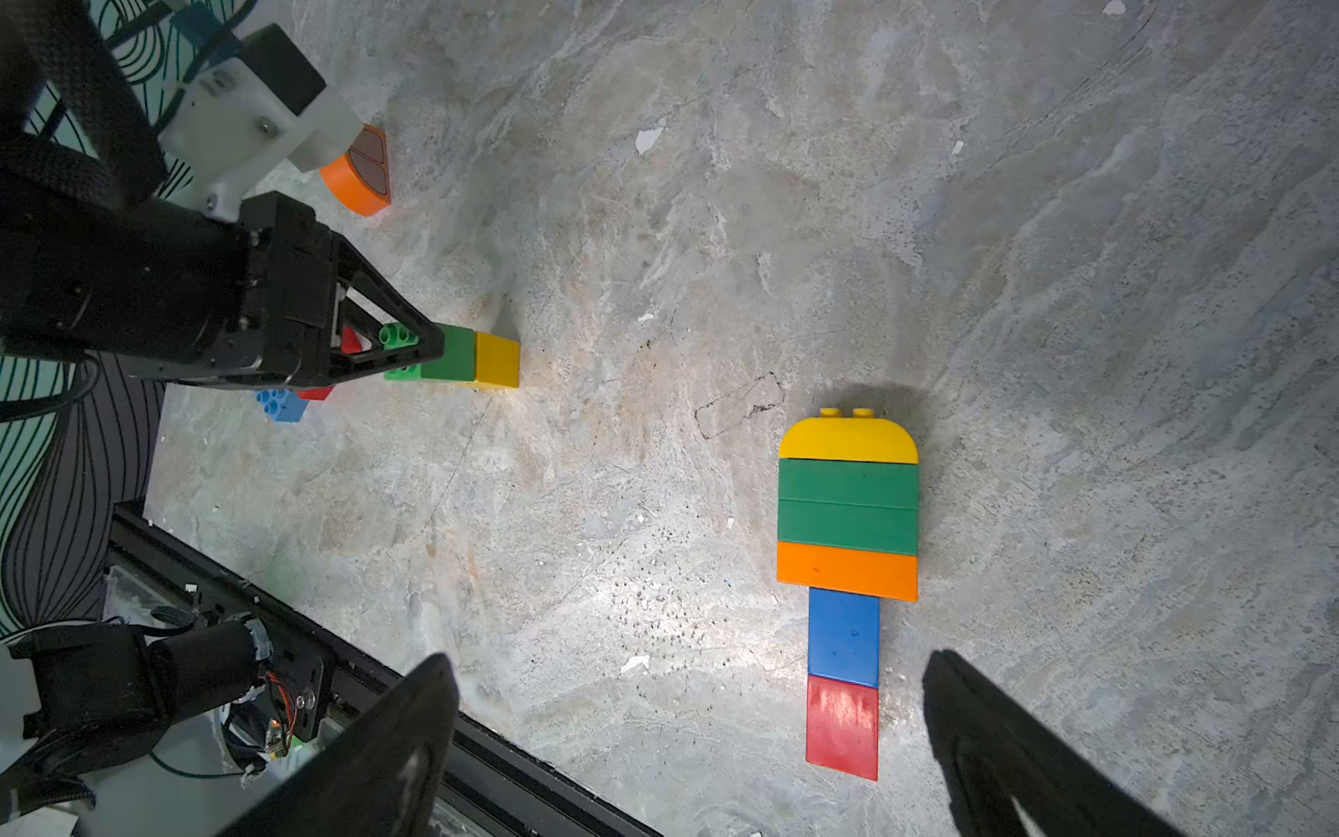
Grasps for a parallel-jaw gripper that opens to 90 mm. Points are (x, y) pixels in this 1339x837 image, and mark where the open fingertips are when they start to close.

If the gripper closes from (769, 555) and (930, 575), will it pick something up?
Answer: Yes

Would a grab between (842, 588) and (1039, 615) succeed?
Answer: No

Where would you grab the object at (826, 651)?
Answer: [[764, 564], [937, 587]]

